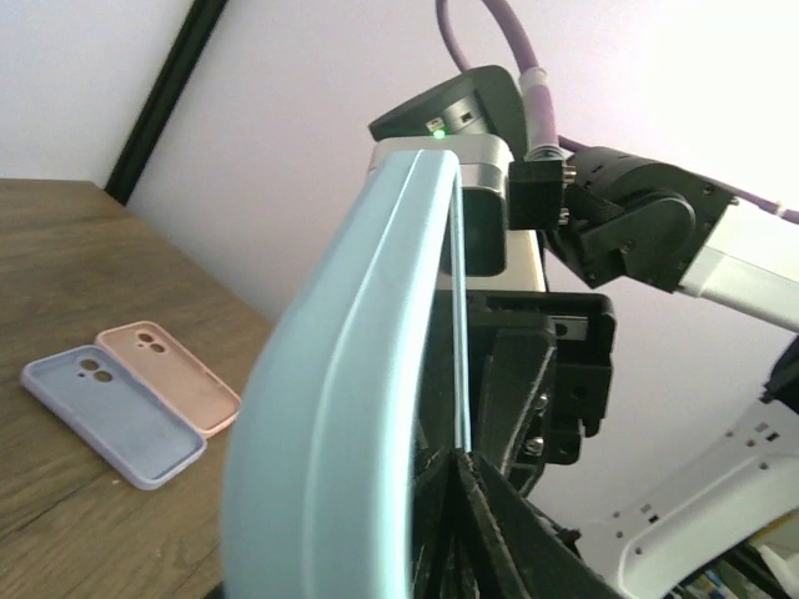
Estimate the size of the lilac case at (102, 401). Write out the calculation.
Physical size ≈ 15.5 cm
Edge pixels: (51, 355), (179, 471)
Size in pixels = √((179 - 51)² + (471 - 355)²) = 173 px
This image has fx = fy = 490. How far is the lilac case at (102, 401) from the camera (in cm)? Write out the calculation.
Distance from the camera = focal length · physical size / size in pixels = 490 · 15.5 / 173 = 43.9 cm
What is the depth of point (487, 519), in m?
0.065
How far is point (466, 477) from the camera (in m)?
0.078
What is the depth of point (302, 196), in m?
0.733
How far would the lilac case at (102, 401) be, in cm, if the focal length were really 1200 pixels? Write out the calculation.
Distance from the camera = focal length · physical size / size in pixels = 1200 · 15.5 / 173 = 107.5 cm
